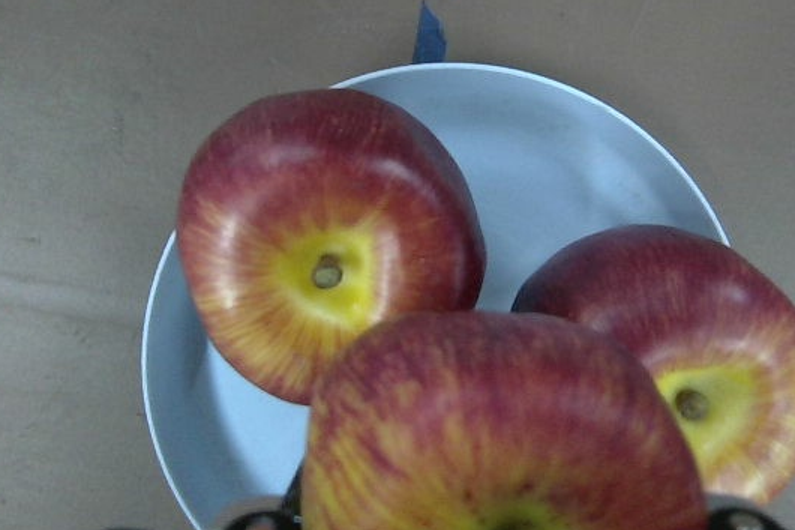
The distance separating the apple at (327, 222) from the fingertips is 63 mm.
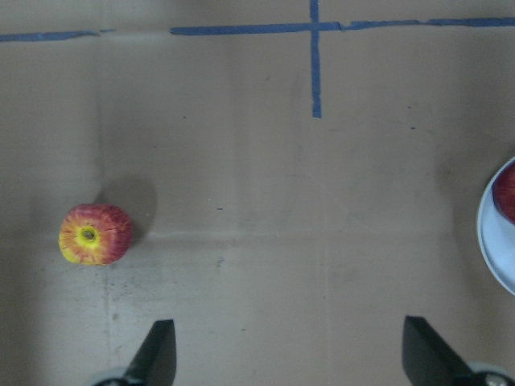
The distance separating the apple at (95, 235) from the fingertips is 278 mm.
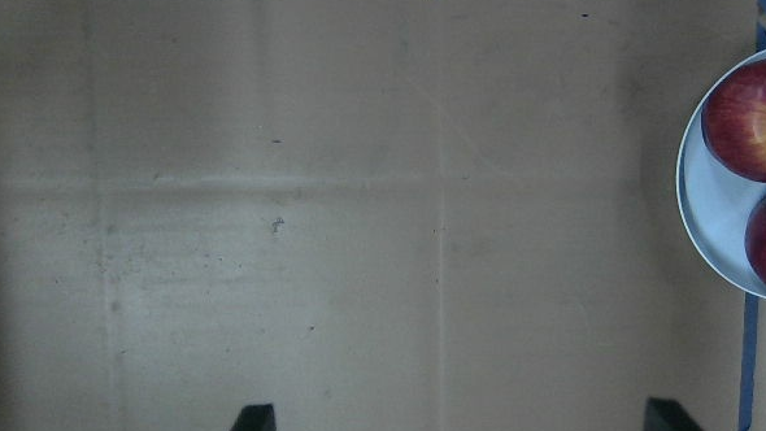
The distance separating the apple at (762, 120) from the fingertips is 300 mm.
